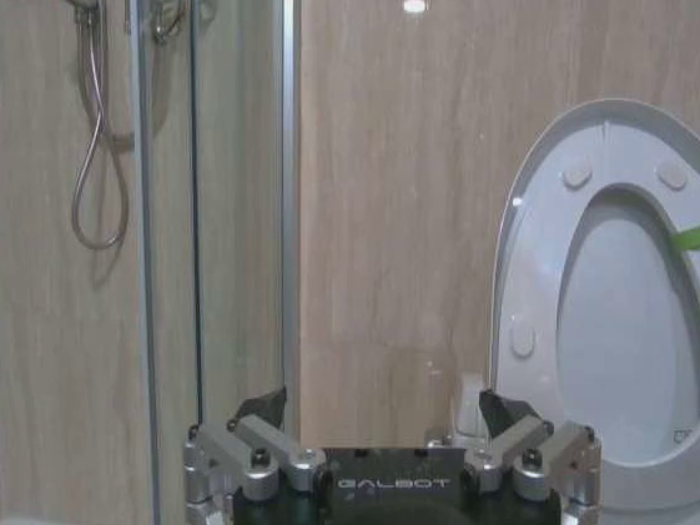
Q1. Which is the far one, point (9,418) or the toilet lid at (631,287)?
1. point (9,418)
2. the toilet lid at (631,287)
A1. 1

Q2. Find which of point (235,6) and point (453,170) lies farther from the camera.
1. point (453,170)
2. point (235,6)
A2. 1

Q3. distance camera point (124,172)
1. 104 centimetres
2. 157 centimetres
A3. 1

